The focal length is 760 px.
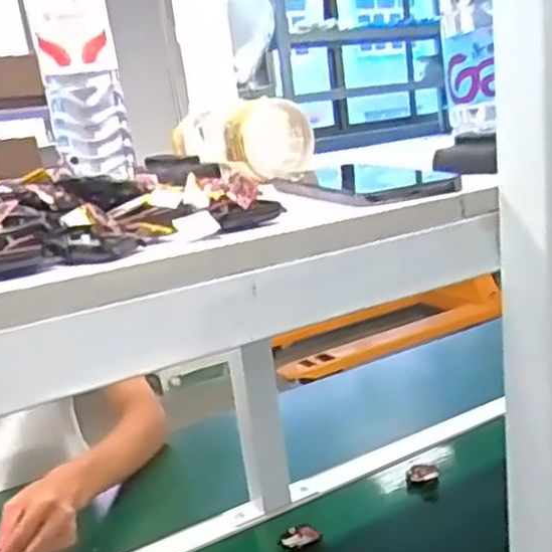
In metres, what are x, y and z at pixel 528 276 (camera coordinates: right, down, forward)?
(0.160, 0.000, 0.470)

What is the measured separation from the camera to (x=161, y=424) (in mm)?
1083

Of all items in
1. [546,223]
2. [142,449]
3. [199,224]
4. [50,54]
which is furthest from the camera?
[142,449]

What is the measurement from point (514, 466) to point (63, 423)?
0.79m

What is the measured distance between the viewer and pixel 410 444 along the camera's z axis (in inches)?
34.02

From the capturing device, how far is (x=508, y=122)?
0.46m

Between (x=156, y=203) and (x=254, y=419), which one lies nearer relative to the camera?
(x=156, y=203)

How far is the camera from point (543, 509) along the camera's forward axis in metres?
0.50

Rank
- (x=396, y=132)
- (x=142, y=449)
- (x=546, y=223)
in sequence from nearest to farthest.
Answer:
(x=546, y=223)
(x=142, y=449)
(x=396, y=132)

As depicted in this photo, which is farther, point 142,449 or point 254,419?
point 142,449

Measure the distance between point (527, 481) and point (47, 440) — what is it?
78.1 centimetres

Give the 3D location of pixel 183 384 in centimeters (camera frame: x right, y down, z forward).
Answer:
(-34.2, 40.6, 282.2)

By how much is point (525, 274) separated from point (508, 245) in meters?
0.02

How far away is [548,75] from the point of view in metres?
0.43

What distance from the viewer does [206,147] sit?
672 millimetres

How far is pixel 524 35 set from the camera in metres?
0.44

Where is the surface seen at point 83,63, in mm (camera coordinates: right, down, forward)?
(-149, -165, 621)

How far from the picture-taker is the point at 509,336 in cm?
49.0

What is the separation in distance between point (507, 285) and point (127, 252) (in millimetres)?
246

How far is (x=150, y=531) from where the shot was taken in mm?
961

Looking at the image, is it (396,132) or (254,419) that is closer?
(254,419)

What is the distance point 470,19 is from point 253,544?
65.2 cm

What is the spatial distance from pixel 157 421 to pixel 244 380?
0.890 feet
